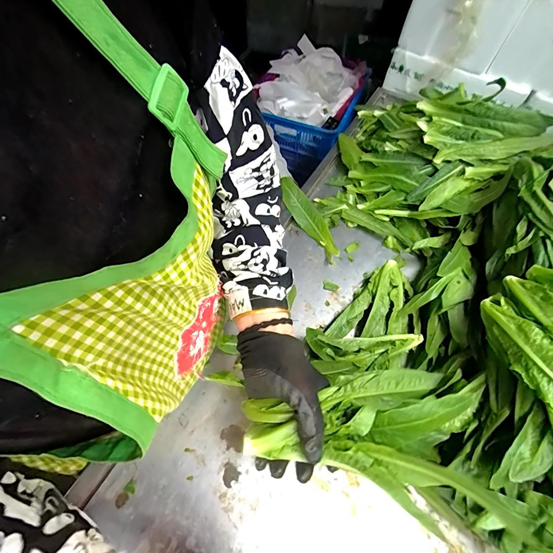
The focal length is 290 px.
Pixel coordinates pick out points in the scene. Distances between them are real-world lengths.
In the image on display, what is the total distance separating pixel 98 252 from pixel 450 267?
467 mm

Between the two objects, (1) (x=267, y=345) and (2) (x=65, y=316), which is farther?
(1) (x=267, y=345)

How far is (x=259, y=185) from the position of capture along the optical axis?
1.135ft

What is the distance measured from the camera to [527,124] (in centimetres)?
51.7

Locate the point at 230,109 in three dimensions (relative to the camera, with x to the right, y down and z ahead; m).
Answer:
(-0.041, -0.149, 0.261)

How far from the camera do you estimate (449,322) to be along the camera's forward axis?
17.10 inches

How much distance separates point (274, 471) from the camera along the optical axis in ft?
0.922

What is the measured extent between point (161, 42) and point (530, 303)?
1.400 feet

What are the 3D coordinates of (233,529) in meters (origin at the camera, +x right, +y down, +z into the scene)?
(-0.050, 0.295, 0.343)

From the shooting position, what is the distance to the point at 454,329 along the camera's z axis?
1.396 feet

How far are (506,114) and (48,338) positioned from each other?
0.733 meters

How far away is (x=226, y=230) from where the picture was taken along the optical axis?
33.1cm

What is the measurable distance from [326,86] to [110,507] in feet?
4.910

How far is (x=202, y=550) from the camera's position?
0.333 metres

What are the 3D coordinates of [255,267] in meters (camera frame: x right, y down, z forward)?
(-0.023, -0.010, 0.318)

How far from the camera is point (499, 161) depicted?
0.531 m

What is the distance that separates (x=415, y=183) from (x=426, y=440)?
45.9 cm

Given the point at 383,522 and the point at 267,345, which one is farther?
the point at 383,522

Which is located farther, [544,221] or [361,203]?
[361,203]

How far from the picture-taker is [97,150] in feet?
0.531

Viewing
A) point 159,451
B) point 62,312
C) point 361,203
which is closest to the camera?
point 62,312

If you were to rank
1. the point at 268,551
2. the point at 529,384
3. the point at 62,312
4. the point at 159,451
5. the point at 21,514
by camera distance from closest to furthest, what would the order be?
the point at 62,312 → the point at 21,514 → the point at 529,384 → the point at 268,551 → the point at 159,451

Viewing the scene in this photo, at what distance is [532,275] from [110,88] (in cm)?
46.0
